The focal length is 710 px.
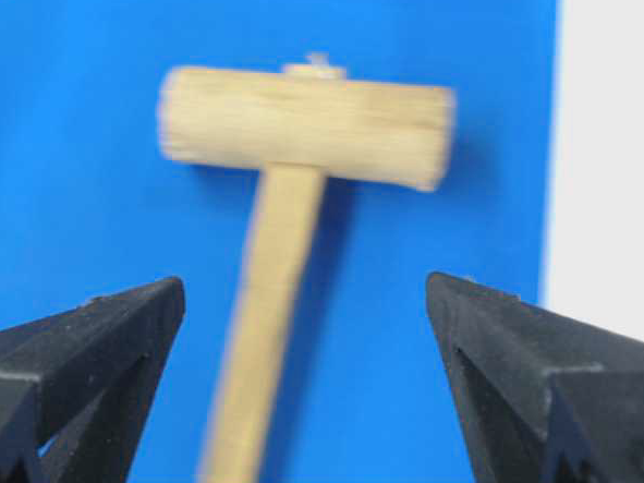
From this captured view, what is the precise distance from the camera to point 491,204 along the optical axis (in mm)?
302

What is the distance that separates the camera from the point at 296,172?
296 millimetres

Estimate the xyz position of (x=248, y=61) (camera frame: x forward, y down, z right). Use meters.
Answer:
(0.344, -0.087, -0.035)

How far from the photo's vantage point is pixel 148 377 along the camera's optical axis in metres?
0.140

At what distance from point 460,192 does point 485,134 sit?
3.1cm

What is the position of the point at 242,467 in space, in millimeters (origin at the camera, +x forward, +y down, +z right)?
(252, 81, -29)

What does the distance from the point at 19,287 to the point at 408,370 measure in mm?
168

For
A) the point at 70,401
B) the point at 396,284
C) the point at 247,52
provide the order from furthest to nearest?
the point at 247,52, the point at 396,284, the point at 70,401

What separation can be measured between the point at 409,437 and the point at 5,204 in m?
0.205

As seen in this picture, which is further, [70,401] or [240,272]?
[240,272]

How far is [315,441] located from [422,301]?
0.070 meters

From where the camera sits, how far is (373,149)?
28.7 cm

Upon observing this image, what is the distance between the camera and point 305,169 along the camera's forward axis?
295mm

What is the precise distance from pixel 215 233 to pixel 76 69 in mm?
118

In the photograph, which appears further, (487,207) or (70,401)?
(487,207)

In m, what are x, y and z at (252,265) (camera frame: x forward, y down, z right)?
(0.286, 0.010, -0.028)

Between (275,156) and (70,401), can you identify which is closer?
(70,401)

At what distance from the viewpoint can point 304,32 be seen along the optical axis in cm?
34.9

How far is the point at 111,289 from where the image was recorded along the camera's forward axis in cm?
29.8

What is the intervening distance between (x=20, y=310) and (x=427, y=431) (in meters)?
0.176

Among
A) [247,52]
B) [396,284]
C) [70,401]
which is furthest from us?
[247,52]

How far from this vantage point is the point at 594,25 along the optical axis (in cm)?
33.5

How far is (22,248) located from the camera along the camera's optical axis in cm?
30.9
